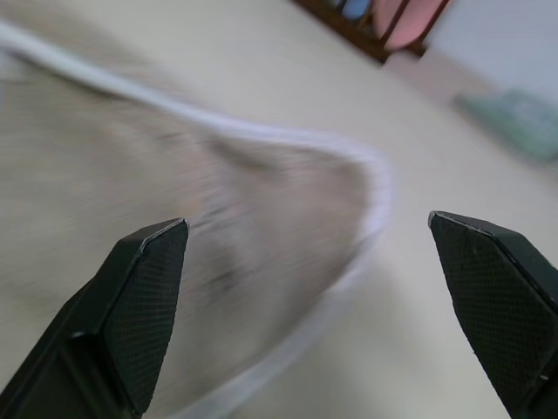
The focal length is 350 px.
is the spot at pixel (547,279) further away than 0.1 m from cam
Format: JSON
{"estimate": false}
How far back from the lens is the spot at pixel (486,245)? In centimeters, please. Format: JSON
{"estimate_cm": 8}
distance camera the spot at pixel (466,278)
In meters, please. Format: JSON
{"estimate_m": 0.08}
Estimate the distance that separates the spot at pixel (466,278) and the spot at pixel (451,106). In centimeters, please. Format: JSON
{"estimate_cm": 39}
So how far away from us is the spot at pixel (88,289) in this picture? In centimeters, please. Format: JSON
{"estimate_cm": 6}
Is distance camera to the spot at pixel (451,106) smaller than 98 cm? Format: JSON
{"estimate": true}
